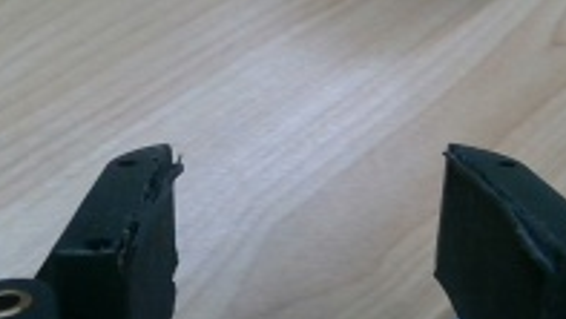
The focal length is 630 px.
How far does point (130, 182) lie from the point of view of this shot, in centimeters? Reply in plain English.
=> About 8.7 cm.
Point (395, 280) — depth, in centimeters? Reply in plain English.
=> It's roughly 14.1 cm from the lens.
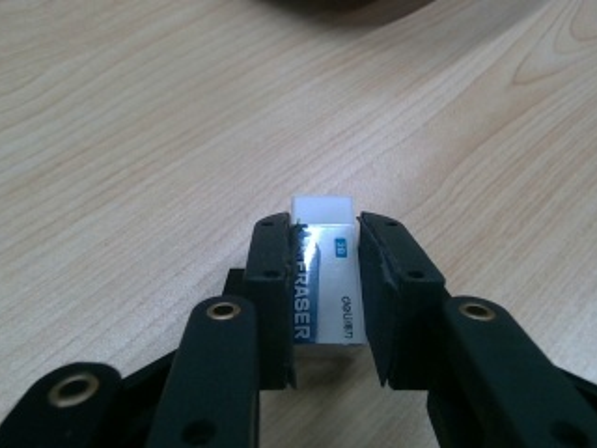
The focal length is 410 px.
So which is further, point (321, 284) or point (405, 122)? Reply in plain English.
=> That would be point (405, 122).
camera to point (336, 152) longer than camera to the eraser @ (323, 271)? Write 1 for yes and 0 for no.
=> 1
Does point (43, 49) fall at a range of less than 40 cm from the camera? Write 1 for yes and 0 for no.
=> 1
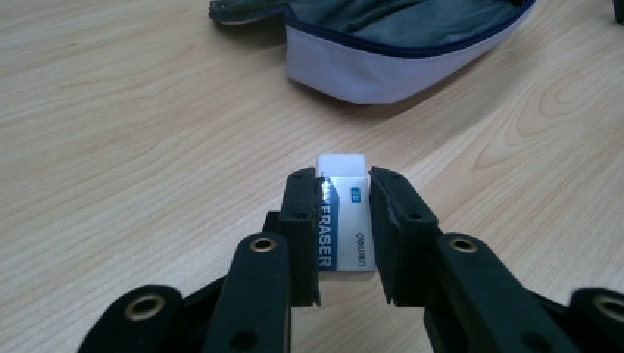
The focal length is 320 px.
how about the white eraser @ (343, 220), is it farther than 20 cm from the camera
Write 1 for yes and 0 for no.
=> 0
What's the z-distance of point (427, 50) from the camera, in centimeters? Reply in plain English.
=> It's 16.9 cm away.
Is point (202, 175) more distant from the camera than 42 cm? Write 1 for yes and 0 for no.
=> 0
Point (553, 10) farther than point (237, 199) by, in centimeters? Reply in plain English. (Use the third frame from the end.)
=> It's 5.2 cm deeper.
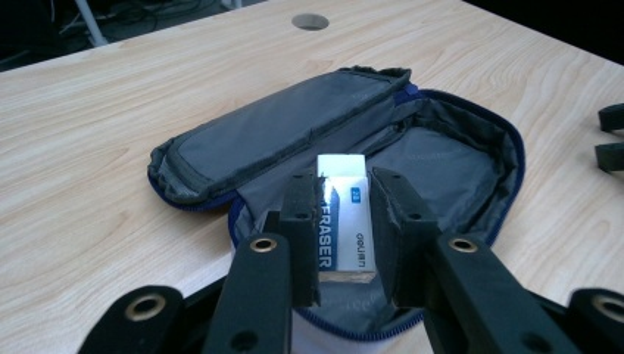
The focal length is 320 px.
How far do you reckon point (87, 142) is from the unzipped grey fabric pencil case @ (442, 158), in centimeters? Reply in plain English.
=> Best guess: 29.2 cm.
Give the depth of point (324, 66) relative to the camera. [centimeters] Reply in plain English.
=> Around 35.7 cm.
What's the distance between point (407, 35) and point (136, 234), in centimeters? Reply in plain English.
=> It comes to 38.8 cm.
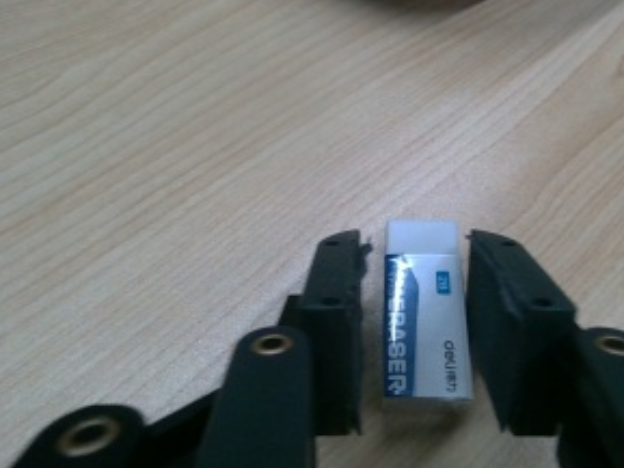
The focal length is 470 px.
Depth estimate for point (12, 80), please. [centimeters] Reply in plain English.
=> Roughly 17.0 cm from the viewpoint.
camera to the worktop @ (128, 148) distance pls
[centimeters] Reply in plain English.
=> Somewhere near 14.9 cm.
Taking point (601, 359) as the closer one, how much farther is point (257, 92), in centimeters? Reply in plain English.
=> Around 9.7 cm deeper.
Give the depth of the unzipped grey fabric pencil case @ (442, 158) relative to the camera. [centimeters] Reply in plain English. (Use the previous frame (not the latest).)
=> I'd estimate 25.6 cm.
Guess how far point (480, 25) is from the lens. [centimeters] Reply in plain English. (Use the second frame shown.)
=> I'd estimate 18.3 cm.
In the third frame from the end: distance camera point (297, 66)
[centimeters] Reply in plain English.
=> It's about 20.7 cm away.
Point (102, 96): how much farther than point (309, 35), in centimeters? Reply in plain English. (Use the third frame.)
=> Just about 3.0 cm.
